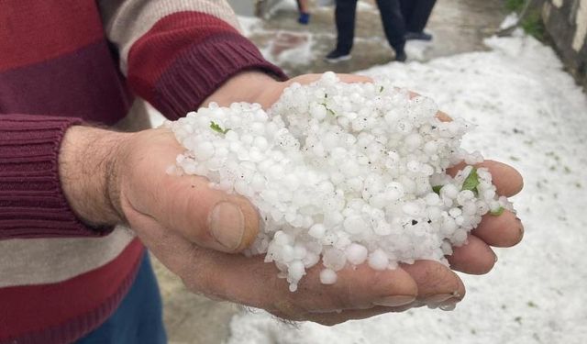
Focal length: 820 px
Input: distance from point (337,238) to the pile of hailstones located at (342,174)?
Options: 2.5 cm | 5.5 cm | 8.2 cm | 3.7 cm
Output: 3.7 cm
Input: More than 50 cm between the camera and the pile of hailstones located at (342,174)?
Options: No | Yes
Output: No
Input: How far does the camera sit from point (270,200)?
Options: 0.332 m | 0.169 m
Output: 0.332 m
